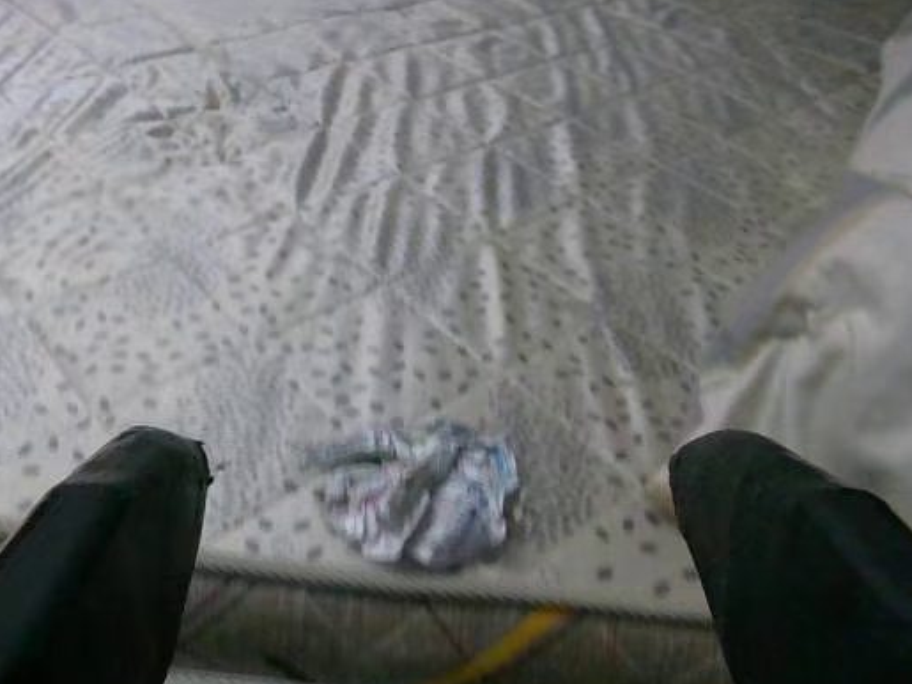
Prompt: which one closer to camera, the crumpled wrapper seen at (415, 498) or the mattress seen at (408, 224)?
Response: the crumpled wrapper

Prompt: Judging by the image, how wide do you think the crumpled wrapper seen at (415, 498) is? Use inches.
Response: roughly 3.8 inches

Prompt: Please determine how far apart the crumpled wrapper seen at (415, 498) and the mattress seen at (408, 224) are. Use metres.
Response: roughly 0.251 metres

